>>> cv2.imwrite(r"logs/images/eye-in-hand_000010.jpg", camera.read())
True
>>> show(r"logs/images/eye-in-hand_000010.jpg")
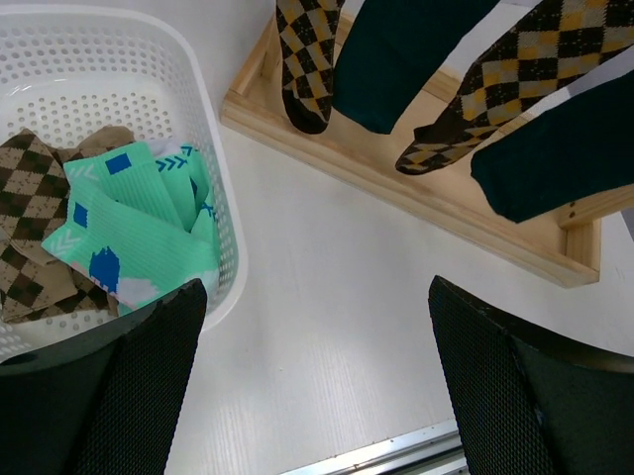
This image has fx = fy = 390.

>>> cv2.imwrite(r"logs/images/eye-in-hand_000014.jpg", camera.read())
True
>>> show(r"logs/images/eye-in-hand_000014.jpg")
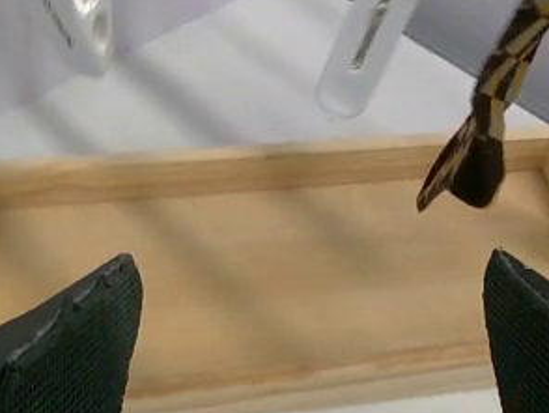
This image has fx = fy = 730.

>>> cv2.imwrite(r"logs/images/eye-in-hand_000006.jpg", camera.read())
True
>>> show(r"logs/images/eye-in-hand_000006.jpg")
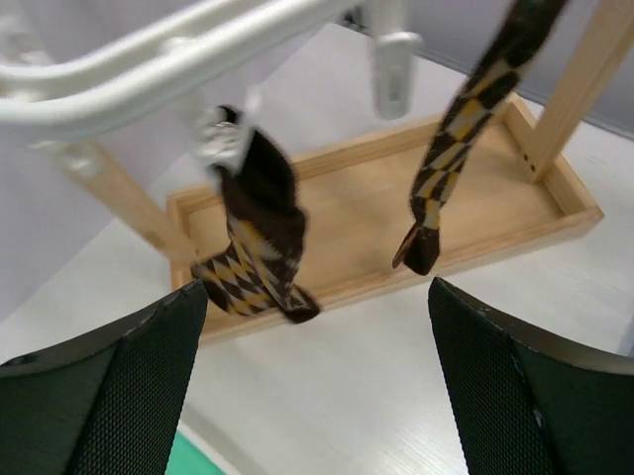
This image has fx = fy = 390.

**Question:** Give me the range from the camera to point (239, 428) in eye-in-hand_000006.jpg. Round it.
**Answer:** 48 cm.

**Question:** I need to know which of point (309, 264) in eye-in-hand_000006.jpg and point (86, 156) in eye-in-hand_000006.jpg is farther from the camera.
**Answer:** Point (309, 264) in eye-in-hand_000006.jpg.

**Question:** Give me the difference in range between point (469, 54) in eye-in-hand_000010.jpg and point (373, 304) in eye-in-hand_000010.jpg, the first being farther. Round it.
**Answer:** 20 cm.

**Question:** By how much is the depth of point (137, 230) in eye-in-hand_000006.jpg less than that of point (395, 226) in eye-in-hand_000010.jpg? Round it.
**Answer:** 10 cm.

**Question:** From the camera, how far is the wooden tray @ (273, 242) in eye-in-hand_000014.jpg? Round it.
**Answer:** 66 cm.

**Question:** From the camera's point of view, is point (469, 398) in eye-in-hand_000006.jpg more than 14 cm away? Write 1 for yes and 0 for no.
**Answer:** 0

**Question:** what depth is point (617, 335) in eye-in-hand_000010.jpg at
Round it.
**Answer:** 59 cm.

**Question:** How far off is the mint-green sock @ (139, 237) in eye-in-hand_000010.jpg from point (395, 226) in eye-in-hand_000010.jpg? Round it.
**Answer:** 32 cm.

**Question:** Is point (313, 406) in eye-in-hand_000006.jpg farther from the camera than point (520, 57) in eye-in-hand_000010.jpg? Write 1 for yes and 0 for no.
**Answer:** 1

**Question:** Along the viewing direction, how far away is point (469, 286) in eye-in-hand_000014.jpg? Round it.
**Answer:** 63 cm.

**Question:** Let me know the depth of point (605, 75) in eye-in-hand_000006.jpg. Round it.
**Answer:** 39 cm.

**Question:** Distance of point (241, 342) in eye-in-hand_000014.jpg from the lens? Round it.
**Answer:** 59 cm.

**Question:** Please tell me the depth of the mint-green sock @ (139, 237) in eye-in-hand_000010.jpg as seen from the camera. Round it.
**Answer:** 34 cm.

